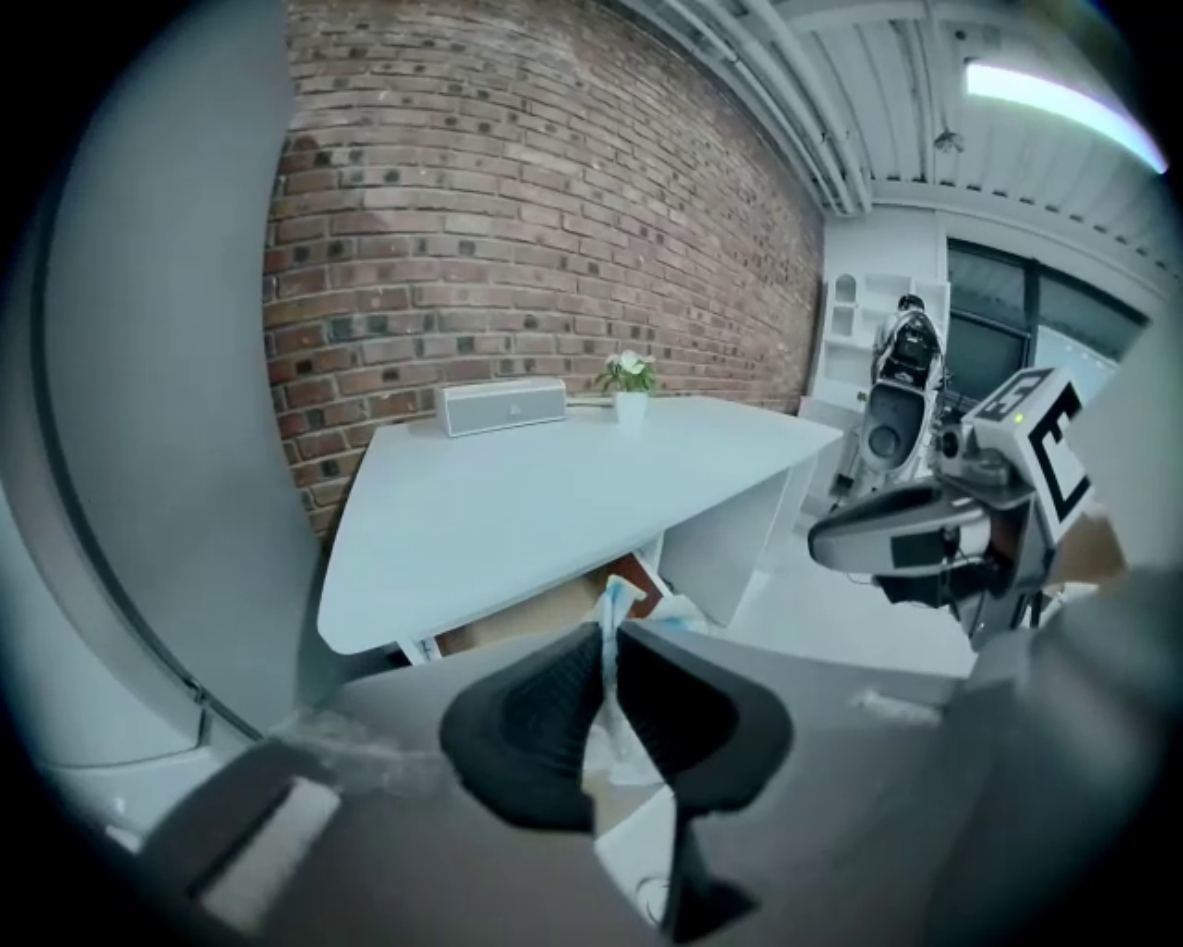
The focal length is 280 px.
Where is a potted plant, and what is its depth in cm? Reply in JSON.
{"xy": [631, 376], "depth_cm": 52.3}
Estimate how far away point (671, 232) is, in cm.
79.0
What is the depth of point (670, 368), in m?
1.031
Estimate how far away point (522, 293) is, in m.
0.616
